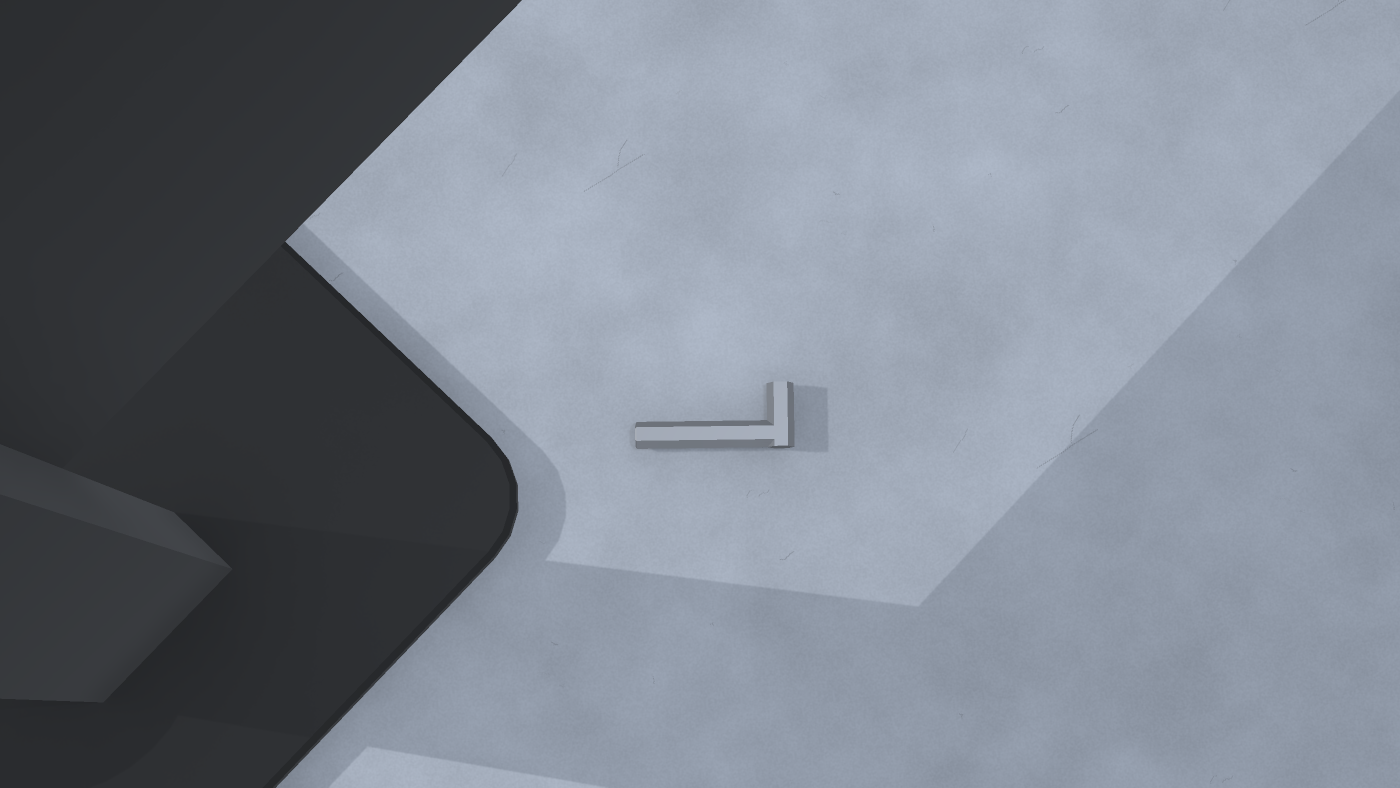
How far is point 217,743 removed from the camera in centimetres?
74.6

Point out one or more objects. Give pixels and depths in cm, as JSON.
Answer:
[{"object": "hex key", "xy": [727, 431], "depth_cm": 76.0}]

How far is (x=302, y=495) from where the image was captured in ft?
2.480

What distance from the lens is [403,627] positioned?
2.462 feet

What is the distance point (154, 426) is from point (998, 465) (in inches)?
10.15

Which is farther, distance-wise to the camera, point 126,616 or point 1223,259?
point 1223,259

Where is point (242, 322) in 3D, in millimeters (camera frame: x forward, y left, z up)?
(763, 140, 22)

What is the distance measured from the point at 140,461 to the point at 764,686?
201mm

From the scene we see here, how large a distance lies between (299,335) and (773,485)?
0.499ft

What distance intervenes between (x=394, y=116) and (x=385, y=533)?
16.6 cm

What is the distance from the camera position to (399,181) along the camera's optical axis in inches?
30.65

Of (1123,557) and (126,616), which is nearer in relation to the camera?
(126,616)

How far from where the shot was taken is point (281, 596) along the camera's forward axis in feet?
2.467

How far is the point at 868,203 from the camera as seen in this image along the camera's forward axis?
0.777m

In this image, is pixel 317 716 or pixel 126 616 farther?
pixel 317 716

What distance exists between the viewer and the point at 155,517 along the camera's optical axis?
703 millimetres

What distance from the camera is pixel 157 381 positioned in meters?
0.761

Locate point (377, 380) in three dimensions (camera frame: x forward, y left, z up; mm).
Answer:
(760, 98, 4)
